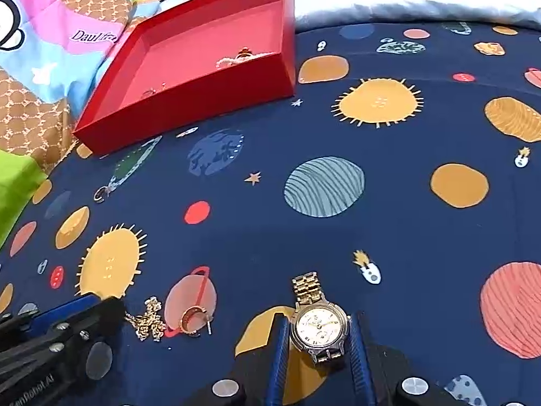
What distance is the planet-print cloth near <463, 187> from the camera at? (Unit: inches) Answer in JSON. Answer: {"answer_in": 7.0}
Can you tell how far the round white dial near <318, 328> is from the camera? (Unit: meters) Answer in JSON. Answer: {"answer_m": 0.123}
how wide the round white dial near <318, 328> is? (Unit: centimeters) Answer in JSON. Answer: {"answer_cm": 1.6}
